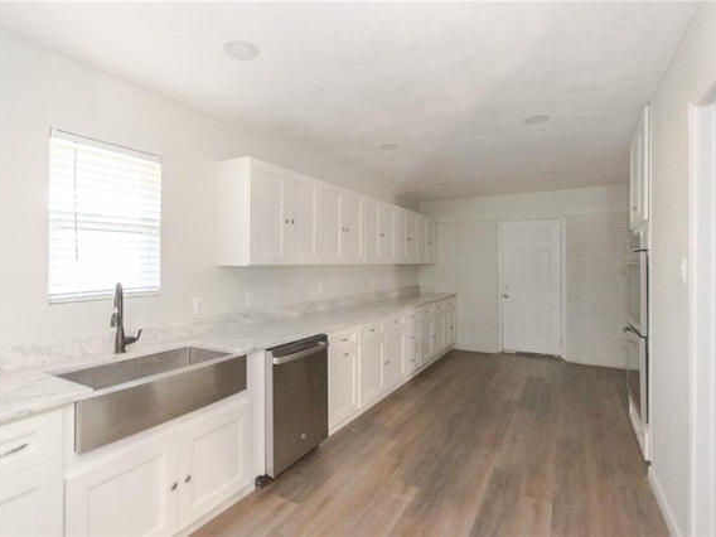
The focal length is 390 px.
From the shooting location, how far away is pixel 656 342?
2.42 metres

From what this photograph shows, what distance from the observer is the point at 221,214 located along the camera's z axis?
2920 mm

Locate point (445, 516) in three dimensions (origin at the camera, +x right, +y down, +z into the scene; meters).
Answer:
(0.48, 1.37, 2.15)

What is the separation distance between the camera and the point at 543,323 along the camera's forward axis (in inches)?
227

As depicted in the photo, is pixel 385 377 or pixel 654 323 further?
pixel 385 377

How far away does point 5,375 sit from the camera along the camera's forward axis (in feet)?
5.83

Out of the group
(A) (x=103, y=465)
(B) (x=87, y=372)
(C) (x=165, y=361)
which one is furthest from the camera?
(C) (x=165, y=361)

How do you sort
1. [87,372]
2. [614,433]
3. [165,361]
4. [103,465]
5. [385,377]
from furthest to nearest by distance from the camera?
[385,377]
[614,433]
[165,361]
[87,372]
[103,465]

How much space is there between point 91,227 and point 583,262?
5.68 m

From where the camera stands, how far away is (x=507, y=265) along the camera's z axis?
601 cm

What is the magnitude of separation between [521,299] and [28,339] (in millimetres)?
5728

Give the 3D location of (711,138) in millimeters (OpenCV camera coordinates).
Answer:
(1506, -555, 1674)

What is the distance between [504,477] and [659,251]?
1688 mm

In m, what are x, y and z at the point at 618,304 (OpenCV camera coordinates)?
(3.48, 0.48, 5.24)

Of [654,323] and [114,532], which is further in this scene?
[654,323]

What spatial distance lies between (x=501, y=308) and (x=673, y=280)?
4093mm

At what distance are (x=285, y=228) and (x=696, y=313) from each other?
8.43 ft

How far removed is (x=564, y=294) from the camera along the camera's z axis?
5588 mm

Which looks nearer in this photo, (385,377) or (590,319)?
(385,377)

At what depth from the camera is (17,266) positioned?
1.88 metres

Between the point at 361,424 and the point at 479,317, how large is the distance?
344 centimetres

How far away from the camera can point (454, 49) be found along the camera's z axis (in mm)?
1984

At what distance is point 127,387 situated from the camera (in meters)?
1.70
